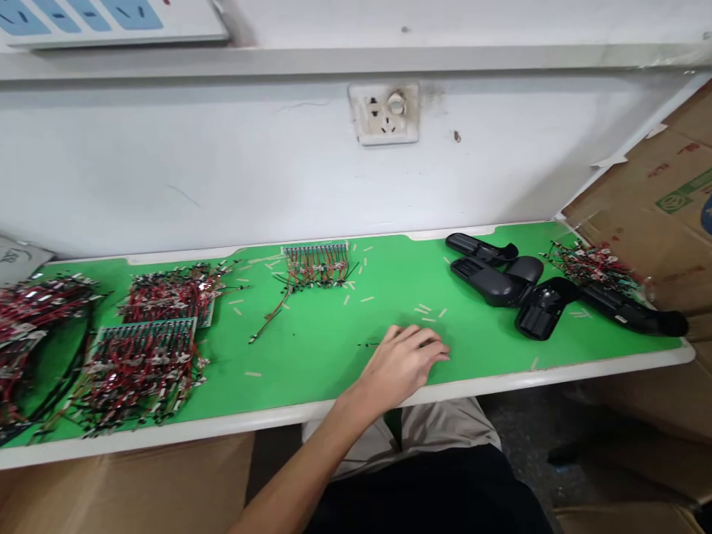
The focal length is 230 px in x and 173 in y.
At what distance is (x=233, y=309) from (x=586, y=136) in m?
0.695

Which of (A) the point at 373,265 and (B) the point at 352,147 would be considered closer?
(B) the point at 352,147

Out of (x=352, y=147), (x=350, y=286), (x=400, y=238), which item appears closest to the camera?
(x=352, y=147)

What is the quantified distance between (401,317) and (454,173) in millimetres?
344

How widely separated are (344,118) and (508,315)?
1.481 ft

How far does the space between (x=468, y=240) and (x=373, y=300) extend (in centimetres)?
23.7

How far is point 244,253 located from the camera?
1.730 feet

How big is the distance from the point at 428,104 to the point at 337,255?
339 mm

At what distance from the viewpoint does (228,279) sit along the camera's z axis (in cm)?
49.0

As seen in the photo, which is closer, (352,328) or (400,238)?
(352,328)

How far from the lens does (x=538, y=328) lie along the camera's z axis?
292 mm

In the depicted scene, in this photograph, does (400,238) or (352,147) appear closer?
(352,147)

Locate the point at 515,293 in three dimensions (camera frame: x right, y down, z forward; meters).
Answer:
(0.265, 0.059, 0.345)

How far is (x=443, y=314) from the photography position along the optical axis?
0.362 metres

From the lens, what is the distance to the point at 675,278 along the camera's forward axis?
0.868ft

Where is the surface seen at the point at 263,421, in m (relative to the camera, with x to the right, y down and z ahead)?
(-0.107, 0.248, 0.318)

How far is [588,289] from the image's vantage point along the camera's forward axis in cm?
31.4

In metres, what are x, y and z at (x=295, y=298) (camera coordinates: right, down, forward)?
(-0.098, 0.071, 0.436)

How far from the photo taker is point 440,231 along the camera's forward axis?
18.81 inches

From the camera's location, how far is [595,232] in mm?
379

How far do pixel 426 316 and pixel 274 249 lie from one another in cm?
34.5

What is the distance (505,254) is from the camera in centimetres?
39.6

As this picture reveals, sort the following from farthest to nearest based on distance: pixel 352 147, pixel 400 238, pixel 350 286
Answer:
pixel 400 238, pixel 350 286, pixel 352 147
